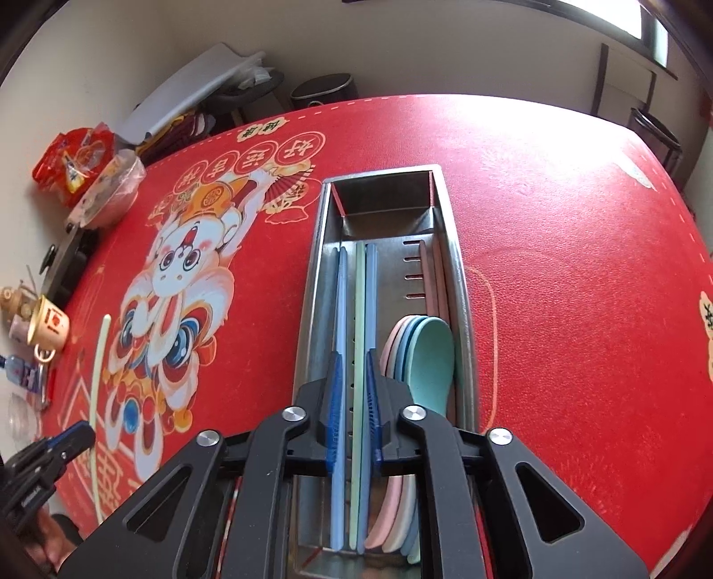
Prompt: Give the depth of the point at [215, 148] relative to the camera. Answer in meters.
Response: 0.416 meters.

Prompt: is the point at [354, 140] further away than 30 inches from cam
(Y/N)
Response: N.

